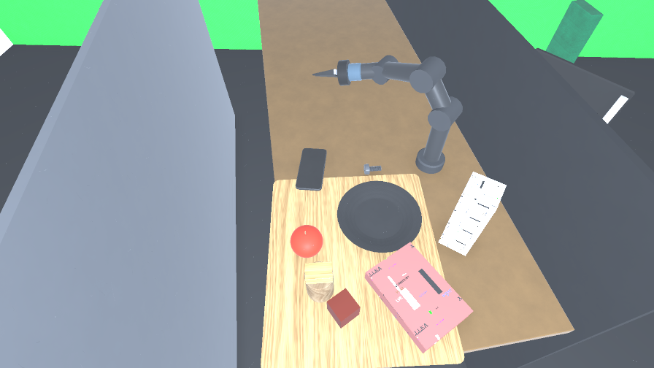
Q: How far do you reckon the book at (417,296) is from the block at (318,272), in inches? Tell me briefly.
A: Roughly 9.1 inches.
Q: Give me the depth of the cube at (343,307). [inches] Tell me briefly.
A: I'd estimate 28.8 inches.
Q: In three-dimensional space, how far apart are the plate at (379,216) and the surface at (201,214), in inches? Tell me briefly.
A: It comes to 31.0 inches.
